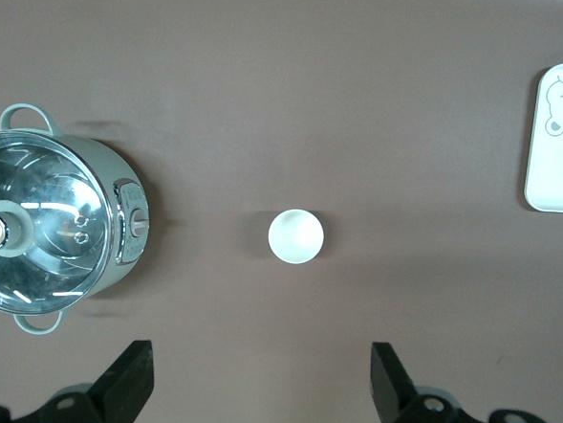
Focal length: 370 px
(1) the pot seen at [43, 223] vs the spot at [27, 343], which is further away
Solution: spot at [27, 343]
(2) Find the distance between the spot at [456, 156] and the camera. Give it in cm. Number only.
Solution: 57.6
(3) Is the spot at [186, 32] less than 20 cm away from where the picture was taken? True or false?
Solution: false
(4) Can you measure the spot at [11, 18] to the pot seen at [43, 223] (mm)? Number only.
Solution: 326
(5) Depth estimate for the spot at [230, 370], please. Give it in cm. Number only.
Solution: 62.6
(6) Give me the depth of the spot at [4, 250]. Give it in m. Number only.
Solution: 0.435
